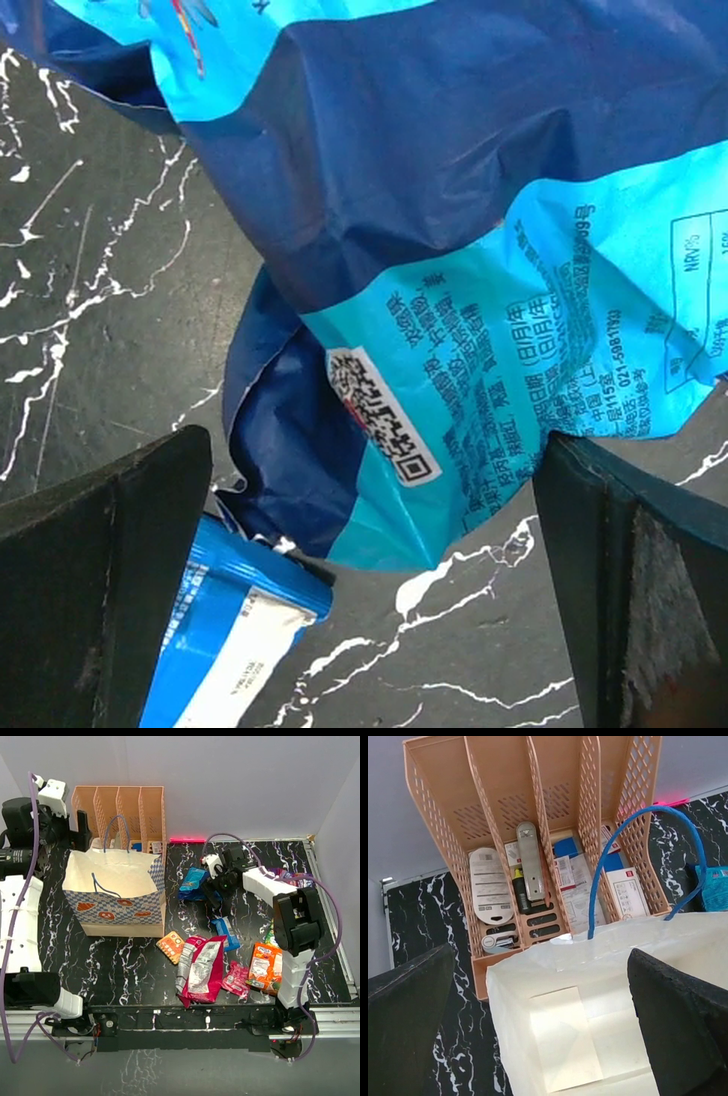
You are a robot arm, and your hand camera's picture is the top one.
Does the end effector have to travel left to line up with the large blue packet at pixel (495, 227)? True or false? False
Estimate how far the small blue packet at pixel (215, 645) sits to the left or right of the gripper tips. Maybe 5.0 centimeters left.
